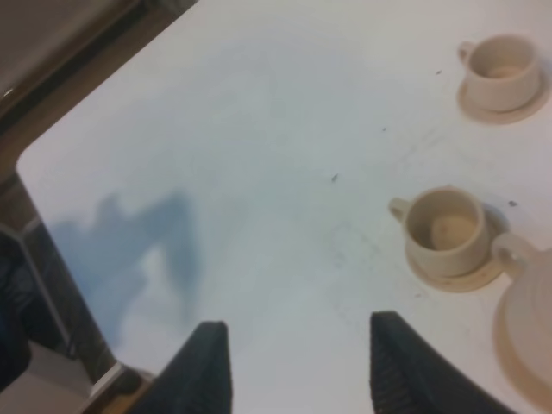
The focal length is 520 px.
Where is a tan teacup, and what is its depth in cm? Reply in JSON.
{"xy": [503, 65], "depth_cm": 43.0}
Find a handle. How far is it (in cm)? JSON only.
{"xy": [514, 252], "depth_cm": 34.5}
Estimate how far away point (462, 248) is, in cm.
35.1
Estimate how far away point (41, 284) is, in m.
1.55
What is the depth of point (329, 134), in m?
0.52
